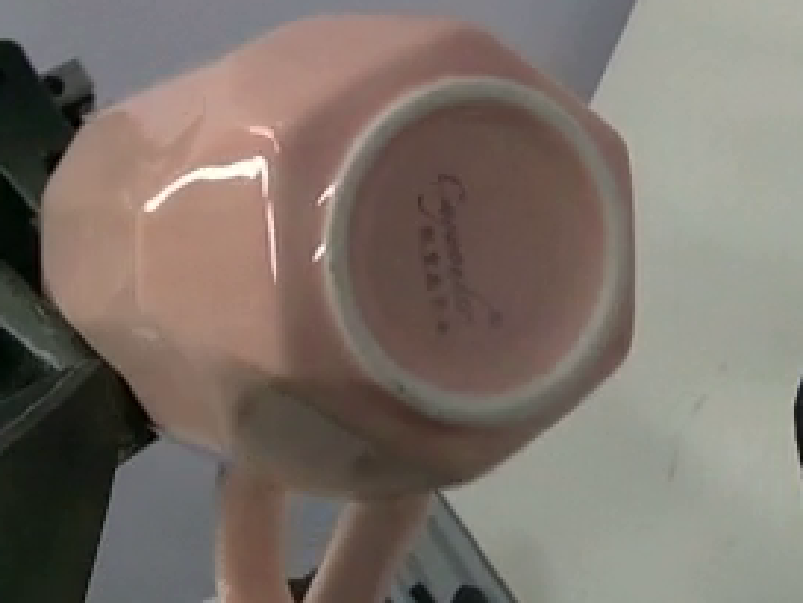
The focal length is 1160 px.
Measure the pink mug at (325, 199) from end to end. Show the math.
Real span ≈ 7.0 cm
Edges: (244, 48), (475, 478)
Span in the image = √((475 - 244)² + (478 - 48)²) = 488 px
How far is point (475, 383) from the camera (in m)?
0.15
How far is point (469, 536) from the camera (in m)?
0.71
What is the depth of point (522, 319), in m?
0.15
